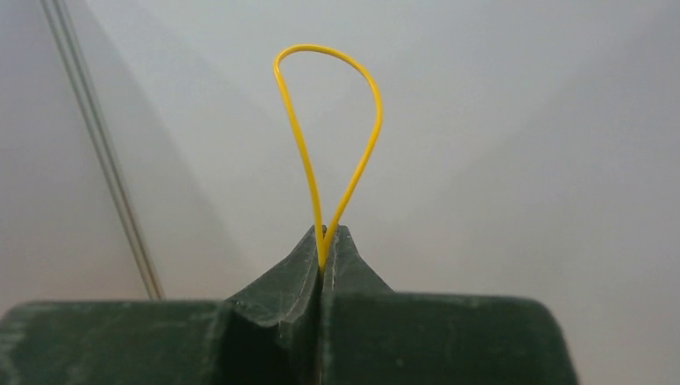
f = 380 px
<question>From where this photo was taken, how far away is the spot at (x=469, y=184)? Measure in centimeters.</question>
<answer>~43.1 centimeters</answer>
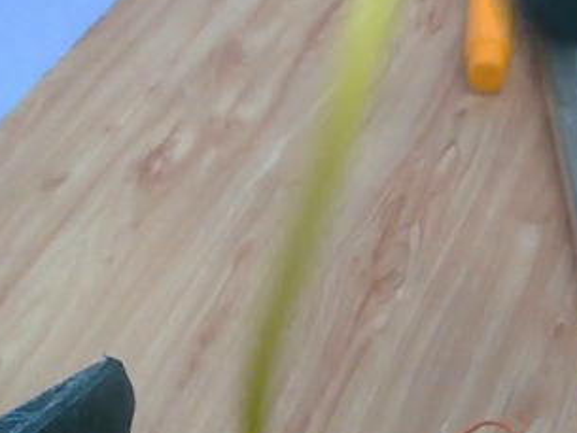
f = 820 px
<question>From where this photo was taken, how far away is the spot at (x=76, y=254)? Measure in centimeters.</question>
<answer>~53.1 centimeters</answer>
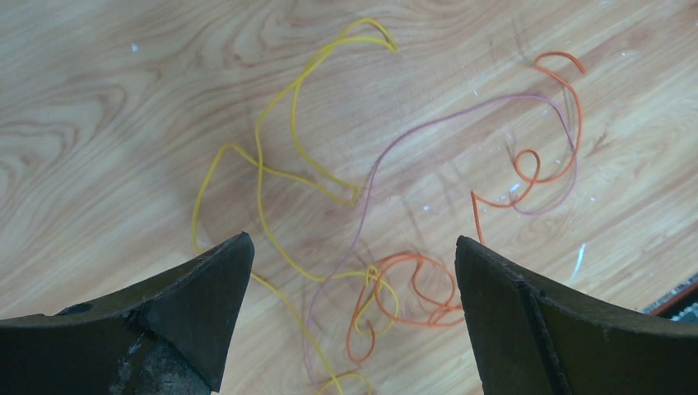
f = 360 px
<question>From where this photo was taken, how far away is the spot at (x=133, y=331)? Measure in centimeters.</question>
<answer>~6.9 centimeters</answer>
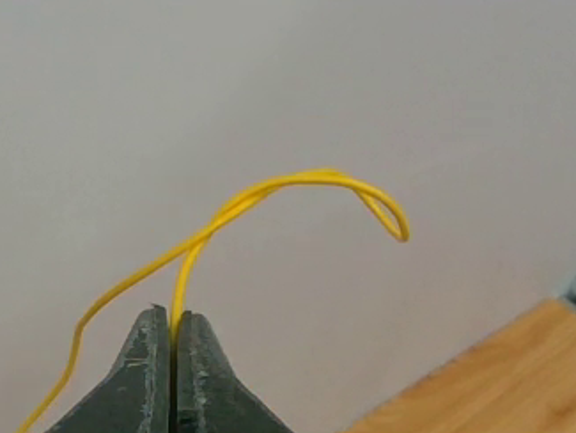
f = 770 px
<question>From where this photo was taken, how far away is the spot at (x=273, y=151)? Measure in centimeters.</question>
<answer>~31.9 centimeters</answer>
